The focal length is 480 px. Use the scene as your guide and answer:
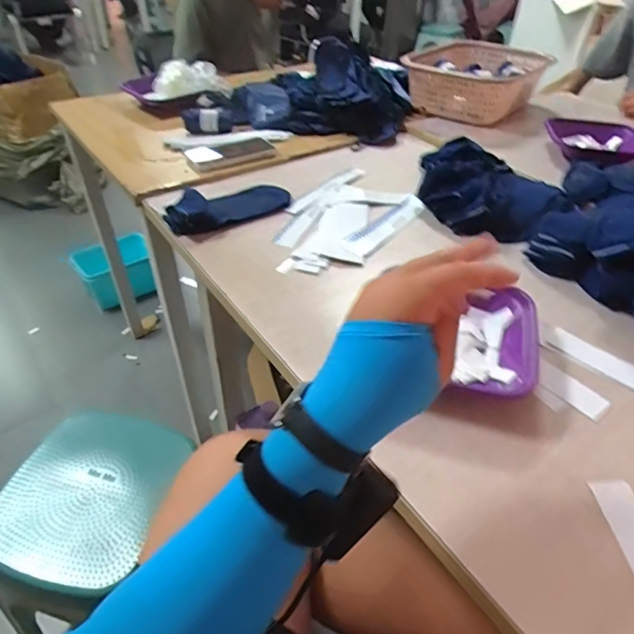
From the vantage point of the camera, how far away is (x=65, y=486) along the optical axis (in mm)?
757

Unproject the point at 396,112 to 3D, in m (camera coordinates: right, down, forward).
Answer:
(0.182, -0.465, 1.089)

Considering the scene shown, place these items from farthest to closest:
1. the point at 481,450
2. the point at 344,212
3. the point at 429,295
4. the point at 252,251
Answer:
the point at 344,212, the point at 252,251, the point at 481,450, the point at 429,295

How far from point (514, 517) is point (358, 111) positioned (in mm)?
921

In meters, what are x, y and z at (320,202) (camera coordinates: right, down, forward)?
(0.005, -0.189, 0.791)

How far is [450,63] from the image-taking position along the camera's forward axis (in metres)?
1.181

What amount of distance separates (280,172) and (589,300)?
0.575 metres

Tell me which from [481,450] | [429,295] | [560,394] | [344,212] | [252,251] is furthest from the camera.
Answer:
[344,212]

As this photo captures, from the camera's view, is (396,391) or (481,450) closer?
(396,391)

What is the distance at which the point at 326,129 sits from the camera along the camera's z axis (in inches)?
42.08

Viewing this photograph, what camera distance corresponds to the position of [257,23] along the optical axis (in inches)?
65.60

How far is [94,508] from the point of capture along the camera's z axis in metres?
0.739

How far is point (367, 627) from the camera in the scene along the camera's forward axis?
1.512 feet

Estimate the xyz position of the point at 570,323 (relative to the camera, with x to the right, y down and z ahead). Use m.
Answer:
(0.305, 0.007, 0.575)

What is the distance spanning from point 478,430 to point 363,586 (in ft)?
0.594

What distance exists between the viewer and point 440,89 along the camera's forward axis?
1.105 meters

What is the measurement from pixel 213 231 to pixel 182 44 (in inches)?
42.92

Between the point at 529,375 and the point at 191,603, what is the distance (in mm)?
357

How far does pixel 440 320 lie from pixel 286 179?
0.678 meters

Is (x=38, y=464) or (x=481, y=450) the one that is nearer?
(x=481, y=450)

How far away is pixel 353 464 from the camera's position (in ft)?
1.004

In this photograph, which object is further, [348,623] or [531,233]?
[531,233]

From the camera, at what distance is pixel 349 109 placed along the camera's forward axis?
3.487 ft
